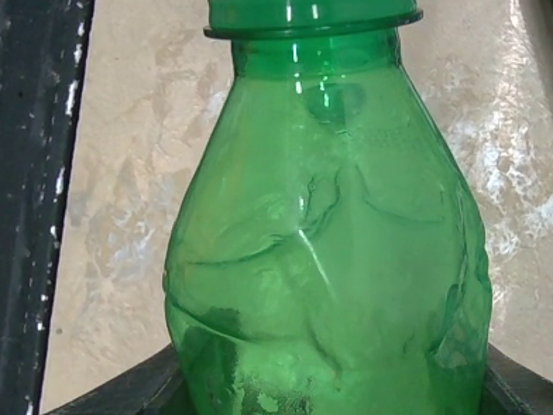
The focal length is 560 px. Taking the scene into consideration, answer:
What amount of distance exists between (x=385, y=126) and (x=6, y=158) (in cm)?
27.1

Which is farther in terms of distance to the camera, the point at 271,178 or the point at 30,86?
the point at 30,86

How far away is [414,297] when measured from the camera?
0.080 metres

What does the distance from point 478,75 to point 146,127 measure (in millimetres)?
165

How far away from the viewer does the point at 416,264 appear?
8.0cm

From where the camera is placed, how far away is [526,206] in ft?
0.794

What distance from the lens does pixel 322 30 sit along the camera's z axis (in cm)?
7.3

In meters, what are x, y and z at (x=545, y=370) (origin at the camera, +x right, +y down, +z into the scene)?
(0.119, 0.072, 0.229)

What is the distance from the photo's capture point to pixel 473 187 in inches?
9.81

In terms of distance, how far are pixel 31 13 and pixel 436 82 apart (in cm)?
21.2

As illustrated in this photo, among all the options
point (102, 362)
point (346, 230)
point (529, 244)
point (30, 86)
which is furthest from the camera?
point (30, 86)

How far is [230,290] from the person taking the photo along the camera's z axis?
0.083 metres

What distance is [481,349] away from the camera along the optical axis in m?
0.092

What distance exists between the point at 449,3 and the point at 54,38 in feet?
0.659

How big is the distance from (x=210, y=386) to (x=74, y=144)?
238mm

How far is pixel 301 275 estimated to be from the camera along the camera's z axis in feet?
0.258

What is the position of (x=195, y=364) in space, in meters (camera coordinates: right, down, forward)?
(-0.013, 0.025, 0.089)

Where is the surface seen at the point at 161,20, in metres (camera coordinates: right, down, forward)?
(-0.057, -0.094, 0.299)

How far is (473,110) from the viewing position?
254 millimetres

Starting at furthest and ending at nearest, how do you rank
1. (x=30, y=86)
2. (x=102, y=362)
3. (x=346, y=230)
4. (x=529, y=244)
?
(x=30, y=86) > (x=102, y=362) > (x=529, y=244) > (x=346, y=230)

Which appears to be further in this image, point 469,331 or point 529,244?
point 529,244

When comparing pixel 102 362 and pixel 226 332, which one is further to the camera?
pixel 102 362

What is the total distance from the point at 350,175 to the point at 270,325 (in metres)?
0.024
